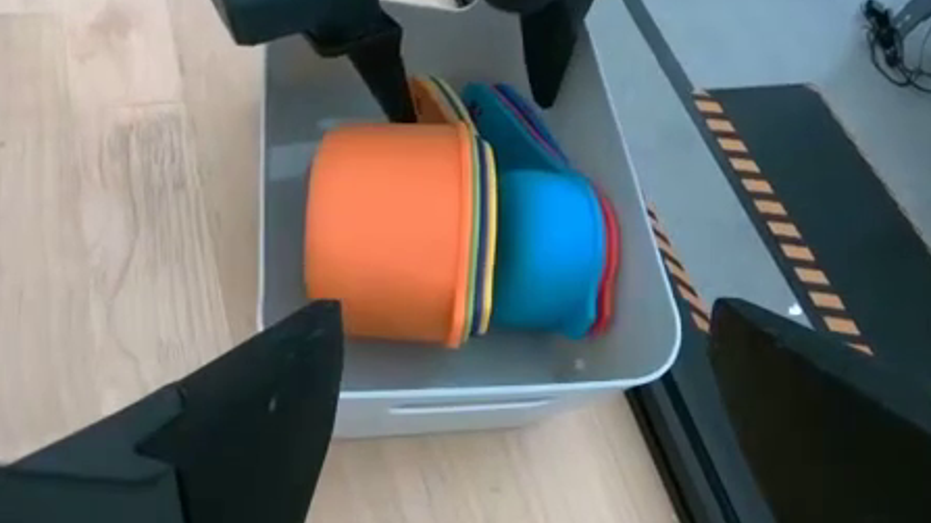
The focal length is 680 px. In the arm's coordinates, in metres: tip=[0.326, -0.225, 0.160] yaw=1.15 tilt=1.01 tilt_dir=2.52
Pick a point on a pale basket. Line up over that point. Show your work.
Pale basket: pixel (413, 394)
Where the gripper would land: (345, 521)
Offset right in the picture ≈ 0.006 m
Offset up in the picture ≈ 0.023 m
Picture right, in the arm's axes = (cos(yaw), sin(yaw)) = (cos(1.15), sin(1.15)) = (0.408, 0.913)
Picture up, in the arm's axes = (-sin(yaw), cos(yaw)) = (-0.913, 0.408)
Move = offset right * picture right + offset up * picture up = 0.006 * (0.408, 0.913) + 0.023 * (-0.913, 0.408) = (-0.019, 0.015) m
New position = tip + move = (0.326, -0.225) + (-0.019, 0.015) = (0.307, -0.210) m
Length of the move = sqrt((-0.019)^2 + 0.015^2) = 0.024 m
Already lined up (within 0.02 m)? 0.024 >= 0.02, so no
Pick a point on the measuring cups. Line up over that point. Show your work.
Measuring cups: pixel (413, 228)
Where the gripper would land: (345, 521)
Offset right in the picture ≈ 0.002 m
Offset up in the picture ≈ 0.079 m
Picture right, in the arm's axes = (cos(yaw), sin(yaw)) = (cos(1.15), sin(1.15)) = (0.408, 0.913)
Picture up, in the arm's axes = (-sin(yaw), cos(yaw)) = (-0.913, 0.408)
Move = offset right * picture right + offset up * picture up = 0.002 * (0.408, 0.913) + 0.079 * (-0.913, 0.408) = (-0.071, 0.034) m
New position = tip + move = (0.326, -0.225) + (-0.071, 0.034) = (0.255, -0.191) m
Length of the move = sqrt((-0.071)^2 + 0.034^2) = 0.079 m
Already lined up (within 0.02 m)? 0.079 >= 0.02, so no
